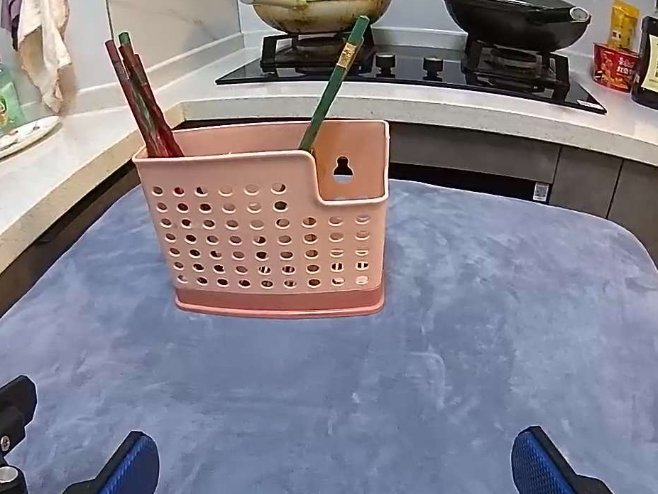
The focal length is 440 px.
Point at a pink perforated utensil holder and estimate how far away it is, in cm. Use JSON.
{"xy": [264, 228], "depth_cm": 31.3}
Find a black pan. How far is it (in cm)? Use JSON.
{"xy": [509, 17], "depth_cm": 64.0}
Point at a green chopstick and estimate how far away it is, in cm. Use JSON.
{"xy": [363, 20], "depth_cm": 23.8}
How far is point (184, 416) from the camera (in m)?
0.297
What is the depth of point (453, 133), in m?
0.666
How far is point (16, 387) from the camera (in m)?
0.128
